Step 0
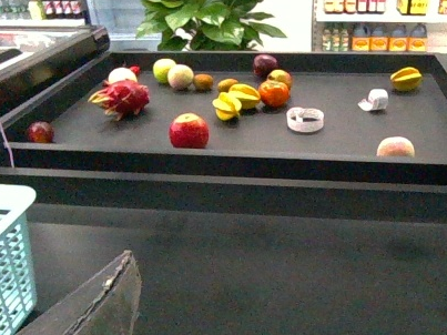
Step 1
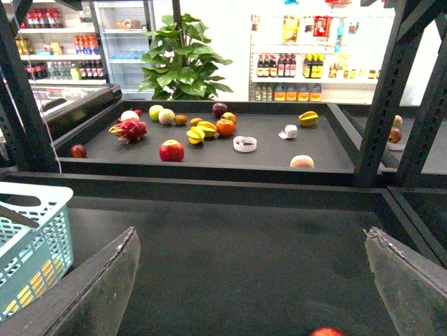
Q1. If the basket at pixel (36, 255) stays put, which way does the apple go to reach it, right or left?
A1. left

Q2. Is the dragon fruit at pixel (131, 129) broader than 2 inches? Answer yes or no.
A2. yes

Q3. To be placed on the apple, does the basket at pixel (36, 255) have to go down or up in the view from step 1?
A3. up

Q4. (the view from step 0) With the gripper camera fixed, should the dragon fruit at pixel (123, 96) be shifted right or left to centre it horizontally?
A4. right

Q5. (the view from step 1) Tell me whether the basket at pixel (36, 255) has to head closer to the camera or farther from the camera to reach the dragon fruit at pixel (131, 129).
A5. farther

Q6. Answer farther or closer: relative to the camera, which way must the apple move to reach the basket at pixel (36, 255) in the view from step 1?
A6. closer

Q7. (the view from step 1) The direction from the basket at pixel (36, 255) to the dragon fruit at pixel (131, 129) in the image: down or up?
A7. up

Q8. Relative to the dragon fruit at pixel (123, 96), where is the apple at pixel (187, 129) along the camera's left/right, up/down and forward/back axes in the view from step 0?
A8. right: 8.4 inches; down: 4.1 inches; back: 6.6 inches

